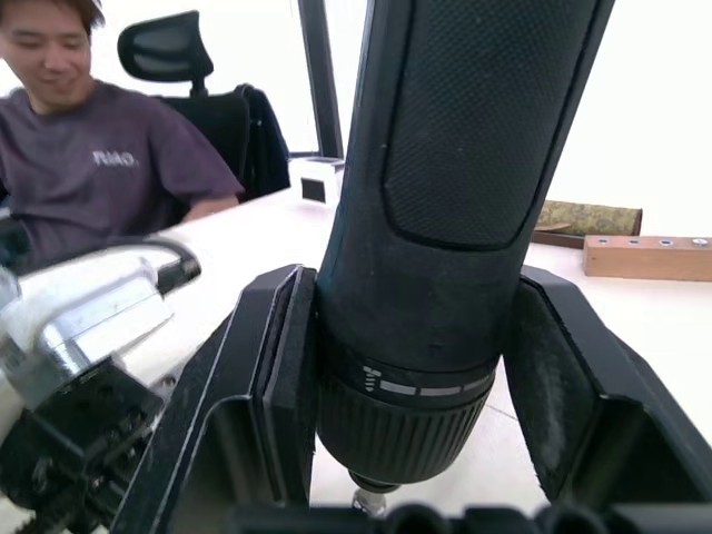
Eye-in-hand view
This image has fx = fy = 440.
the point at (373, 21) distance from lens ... 0.062 meters.
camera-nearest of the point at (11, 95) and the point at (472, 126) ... The point at (472, 126).
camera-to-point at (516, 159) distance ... 0.064 meters.
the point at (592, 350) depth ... 0.063 meters.
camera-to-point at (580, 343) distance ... 0.065 meters.
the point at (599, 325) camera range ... 0.068 meters.
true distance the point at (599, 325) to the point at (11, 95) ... 1.135 meters.
